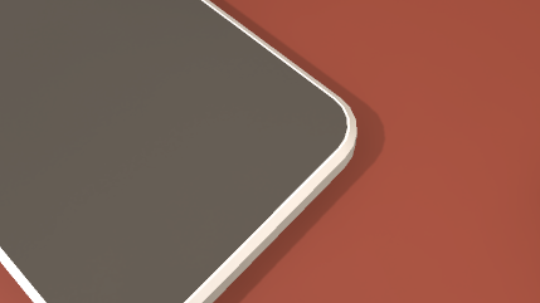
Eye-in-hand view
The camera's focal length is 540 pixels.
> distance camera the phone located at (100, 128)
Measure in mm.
approximately 113 millimeters
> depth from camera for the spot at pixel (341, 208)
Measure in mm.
approximately 109 millimeters
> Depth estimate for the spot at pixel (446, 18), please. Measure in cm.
approximately 12.8 centimeters
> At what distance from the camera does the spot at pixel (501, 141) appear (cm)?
approximately 11.2 centimeters
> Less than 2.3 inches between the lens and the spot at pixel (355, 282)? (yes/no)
no
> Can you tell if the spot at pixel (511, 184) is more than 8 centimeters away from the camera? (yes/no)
yes
